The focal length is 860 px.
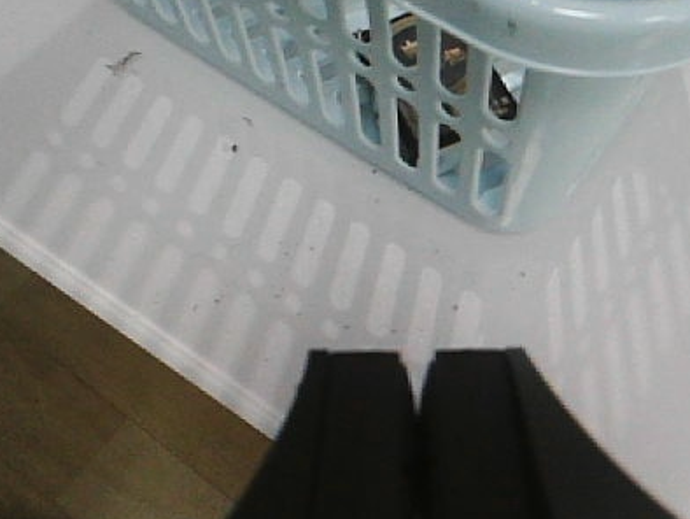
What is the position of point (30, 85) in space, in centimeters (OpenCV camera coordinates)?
(-14.9, -8.3, 41.8)

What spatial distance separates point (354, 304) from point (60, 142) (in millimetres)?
157

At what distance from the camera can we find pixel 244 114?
0.41m

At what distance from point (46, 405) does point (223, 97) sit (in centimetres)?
90.5

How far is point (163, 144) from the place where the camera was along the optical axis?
0.40 m

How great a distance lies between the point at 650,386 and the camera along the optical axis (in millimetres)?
350

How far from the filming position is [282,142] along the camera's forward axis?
40.0cm

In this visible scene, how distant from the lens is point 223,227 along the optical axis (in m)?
0.38

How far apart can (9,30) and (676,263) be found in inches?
13.24

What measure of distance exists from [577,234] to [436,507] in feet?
1.01

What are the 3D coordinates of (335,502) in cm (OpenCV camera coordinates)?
(-0.1, 2.3, 8.5)

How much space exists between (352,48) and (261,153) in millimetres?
107

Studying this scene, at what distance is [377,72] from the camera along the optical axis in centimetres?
30.7

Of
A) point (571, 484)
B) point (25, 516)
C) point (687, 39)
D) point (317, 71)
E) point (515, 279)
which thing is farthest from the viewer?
point (25, 516)

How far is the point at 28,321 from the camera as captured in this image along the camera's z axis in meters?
1.25

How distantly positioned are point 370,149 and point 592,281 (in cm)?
11.2

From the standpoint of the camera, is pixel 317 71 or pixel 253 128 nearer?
pixel 317 71

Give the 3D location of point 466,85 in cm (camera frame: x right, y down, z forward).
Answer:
(3.9, -5.6, 27.5)

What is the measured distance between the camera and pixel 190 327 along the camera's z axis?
36.6 cm

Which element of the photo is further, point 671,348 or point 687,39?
point 671,348

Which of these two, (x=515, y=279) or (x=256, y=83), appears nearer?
(x=515, y=279)

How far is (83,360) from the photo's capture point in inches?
48.30

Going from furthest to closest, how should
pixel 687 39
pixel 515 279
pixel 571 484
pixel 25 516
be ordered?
pixel 25 516 > pixel 515 279 > pixel 687 39 > pixel 571 484
